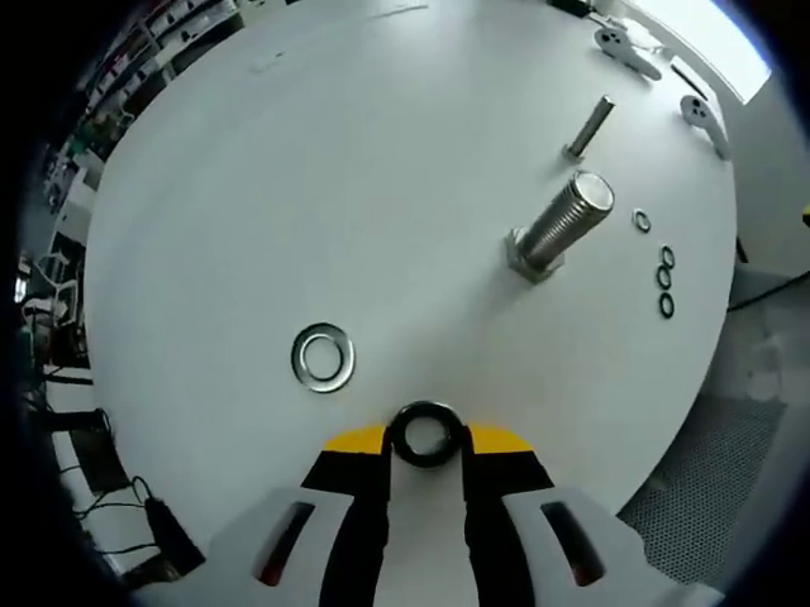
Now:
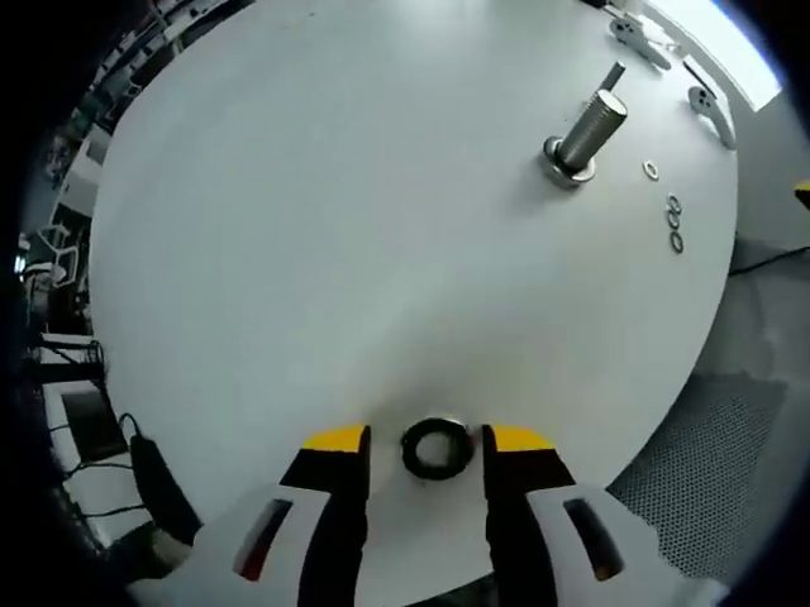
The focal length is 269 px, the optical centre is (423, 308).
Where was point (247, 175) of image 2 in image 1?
[211, 274]
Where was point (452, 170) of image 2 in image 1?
[405, 273]
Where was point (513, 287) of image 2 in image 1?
[470, 402]
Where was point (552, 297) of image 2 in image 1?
[513, 406]
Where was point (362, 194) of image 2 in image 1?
[315, 307]
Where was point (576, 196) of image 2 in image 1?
[549, 279]
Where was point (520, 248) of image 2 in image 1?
[479, 360]
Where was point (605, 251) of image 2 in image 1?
[579, 343]
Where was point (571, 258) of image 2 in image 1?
[537, 361]
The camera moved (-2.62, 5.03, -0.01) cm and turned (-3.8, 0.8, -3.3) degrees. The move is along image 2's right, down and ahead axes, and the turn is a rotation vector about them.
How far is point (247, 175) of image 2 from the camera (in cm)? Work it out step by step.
Match in image 1: (211, 274)
Lens distortion: too large to triangulate
Depth by eye ≈ 13.9 cm
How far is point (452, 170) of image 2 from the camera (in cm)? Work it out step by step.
Match in image 1: (405, 273)
Lens distortion: too large to triangulate
Depth by eye ≈ 13.8 cm
